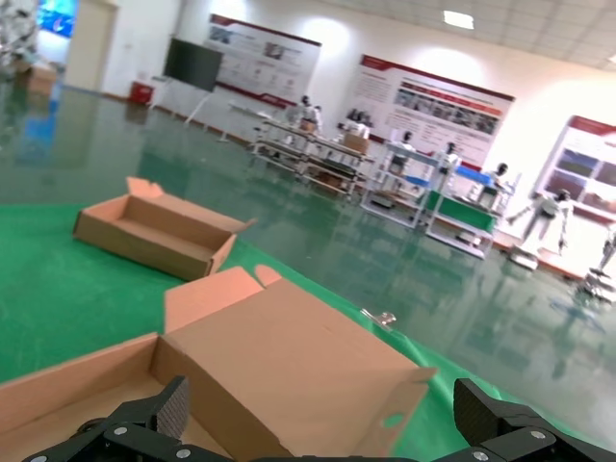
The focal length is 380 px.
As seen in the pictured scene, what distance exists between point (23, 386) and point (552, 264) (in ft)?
18.19

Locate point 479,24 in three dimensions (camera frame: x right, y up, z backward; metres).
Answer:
(2.153, 2.634, -4.724)

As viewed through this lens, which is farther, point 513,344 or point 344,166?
point 344,166

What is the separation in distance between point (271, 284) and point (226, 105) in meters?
6.56

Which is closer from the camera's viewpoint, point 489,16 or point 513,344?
point 513,344

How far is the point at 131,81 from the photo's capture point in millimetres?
6323

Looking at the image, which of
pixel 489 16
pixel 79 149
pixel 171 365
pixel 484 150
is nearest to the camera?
pixel 171 365

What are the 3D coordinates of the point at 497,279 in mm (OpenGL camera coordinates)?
(2059, -519, -4122)

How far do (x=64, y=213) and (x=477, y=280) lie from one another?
3.87 metres

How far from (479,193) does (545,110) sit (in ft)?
4.51

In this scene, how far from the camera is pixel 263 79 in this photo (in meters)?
6.28

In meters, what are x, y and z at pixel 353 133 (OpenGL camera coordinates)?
(0.657, 1.485, -5.646)

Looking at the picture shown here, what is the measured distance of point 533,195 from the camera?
485.2 centimetres

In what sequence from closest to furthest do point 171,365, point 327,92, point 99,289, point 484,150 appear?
point 171,365 < point 99,289 < point 484,150 < point 327,92

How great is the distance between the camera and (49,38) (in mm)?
5363

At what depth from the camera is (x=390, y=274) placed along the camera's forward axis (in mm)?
3148

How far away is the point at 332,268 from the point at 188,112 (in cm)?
510.8

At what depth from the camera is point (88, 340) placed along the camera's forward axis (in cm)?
44.5

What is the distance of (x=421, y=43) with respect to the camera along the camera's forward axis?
211.05 inches

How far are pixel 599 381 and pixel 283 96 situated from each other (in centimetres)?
542.9

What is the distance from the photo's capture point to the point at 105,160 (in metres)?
3.36

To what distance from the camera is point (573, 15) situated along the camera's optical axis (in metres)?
3.90

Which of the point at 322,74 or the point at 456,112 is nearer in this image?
the point at 456,112
